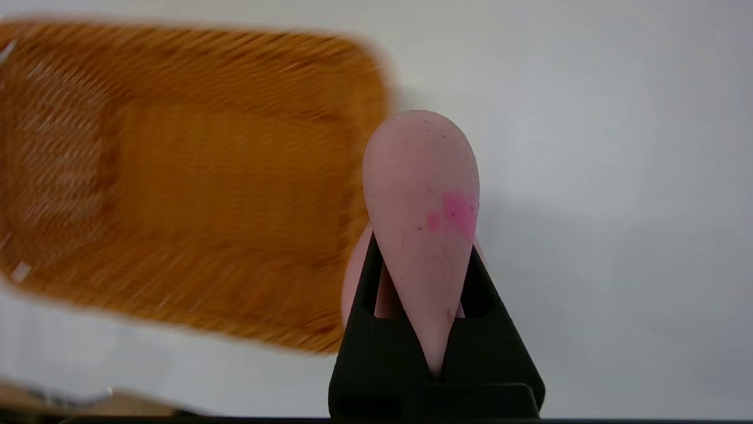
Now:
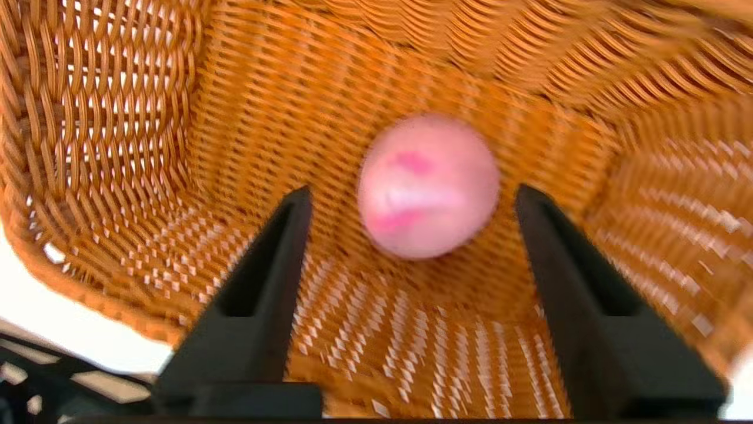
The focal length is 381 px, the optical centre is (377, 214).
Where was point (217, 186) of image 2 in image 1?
[146, 229]
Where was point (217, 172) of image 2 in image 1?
[145, 219]
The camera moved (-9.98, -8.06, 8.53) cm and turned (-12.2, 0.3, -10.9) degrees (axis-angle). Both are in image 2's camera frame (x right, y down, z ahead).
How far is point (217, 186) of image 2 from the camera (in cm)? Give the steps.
In image 1: (146, 229)
Lens distortion: small
Without the rotation = (146, 229) rotated by (12.2, -0.3, 10.9) degrees = (146, 102)
Parallax in y = 102 − 186 = -84 px
Pixels from centre = 102 − 214 = -112 px
Depth = (focal length × move down − pixels from centre × move ahead) ÷ parallax = (381 × (-8.06) − (-112) × 8.53) ÷ (-84) = (-3070.86 − (-955.36)) ÷ (-84) = -2115.5 ÷ (-84) = 25.2 cm
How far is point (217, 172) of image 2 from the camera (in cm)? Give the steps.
In image 1: (145, 219)
Lens distortion: small
Without the rotation = (145, 219) rotated by (12.2, -0.3, 10.9) degrees = (146, 91)
Parallax in y = 91 − 172 = -81 px
Pixels from centre = 91 − 214 = -123 px
Depth = (focal length × move down − pixels from centre × move ahead) ÷ parallax = (381 × (-8.06) − (-123) × 8.53) ÷ (-81) = (-3070.86 − (-1049.19)) ÷ (-81) = -2021.67 ÷ (-81) = 25.0 cm
